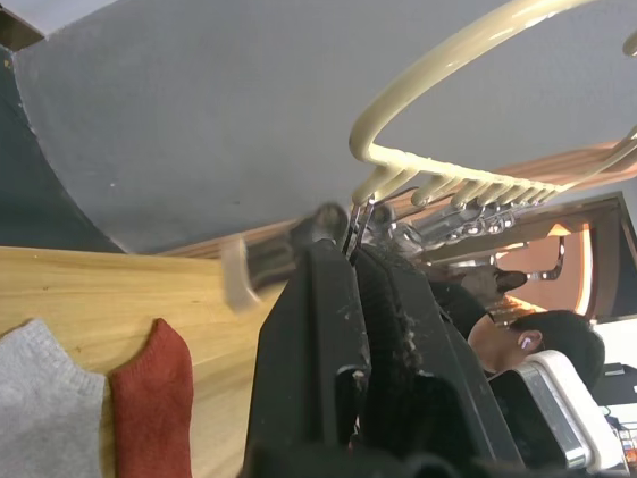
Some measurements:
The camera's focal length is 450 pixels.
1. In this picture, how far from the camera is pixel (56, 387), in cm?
about 26.3 centimeters
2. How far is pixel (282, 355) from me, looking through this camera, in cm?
about 6.5 centimeters
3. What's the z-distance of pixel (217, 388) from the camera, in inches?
about 16.1 inches
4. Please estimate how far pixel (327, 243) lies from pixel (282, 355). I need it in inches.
about 1.1 inches
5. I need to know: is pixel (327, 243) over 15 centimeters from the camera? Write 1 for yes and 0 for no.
0
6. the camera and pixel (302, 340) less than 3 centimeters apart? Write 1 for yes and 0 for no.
0
